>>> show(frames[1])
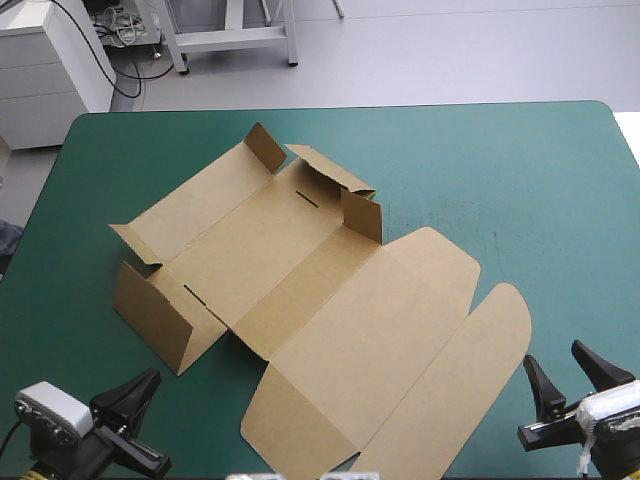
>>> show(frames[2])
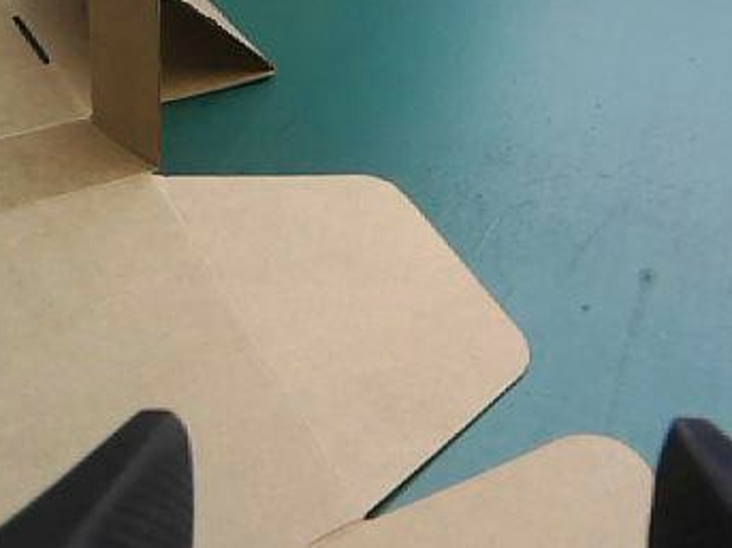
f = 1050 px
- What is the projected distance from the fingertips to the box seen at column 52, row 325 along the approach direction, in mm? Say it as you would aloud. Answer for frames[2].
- two hundred fifty-three millimetres
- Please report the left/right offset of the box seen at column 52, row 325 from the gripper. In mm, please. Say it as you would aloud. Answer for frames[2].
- left one hundred thirty-seven millimetres
